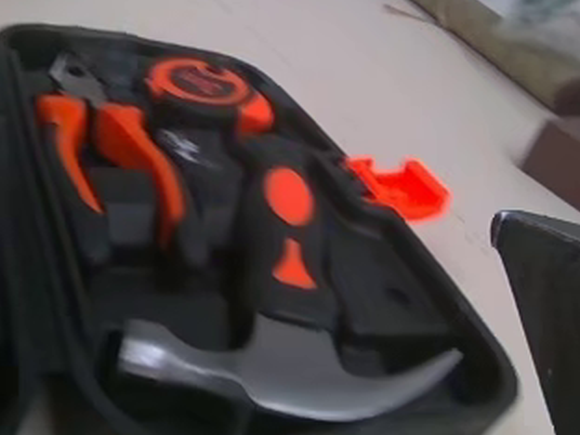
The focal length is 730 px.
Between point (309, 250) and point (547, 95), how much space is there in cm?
41.5

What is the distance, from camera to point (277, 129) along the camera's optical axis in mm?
334

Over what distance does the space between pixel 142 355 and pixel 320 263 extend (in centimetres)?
7.8

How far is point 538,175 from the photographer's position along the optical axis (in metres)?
0.46

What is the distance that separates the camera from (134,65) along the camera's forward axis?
34.5cm

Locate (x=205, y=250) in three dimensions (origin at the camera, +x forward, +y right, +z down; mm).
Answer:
(237, -28, 10)

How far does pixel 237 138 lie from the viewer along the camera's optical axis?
304 millimetres

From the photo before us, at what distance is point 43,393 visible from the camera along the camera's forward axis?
17.5 centimetres

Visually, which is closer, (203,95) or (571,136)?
(203,95)

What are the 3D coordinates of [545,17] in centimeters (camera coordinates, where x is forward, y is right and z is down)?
(61.6, 20.9, -16.5)

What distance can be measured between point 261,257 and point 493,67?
0.48 metres

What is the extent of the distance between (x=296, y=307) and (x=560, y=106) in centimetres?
44.2

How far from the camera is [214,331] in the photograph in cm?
21.4

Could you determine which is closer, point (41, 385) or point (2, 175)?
point (41, 385)

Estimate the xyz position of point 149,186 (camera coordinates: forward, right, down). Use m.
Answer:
(0.254, -0.050, -0.011)

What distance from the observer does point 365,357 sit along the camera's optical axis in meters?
0.23

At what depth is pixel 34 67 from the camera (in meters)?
0.32

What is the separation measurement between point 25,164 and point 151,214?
0.149ft

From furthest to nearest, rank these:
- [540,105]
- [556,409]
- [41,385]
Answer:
[540,105] > [41,385] > [556,409]

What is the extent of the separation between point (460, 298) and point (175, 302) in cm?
9.6

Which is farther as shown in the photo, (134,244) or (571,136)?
(571,136)

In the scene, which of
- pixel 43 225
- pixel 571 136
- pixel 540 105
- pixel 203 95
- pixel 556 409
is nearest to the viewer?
pixel 556 409

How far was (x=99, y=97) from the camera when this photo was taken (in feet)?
0.99
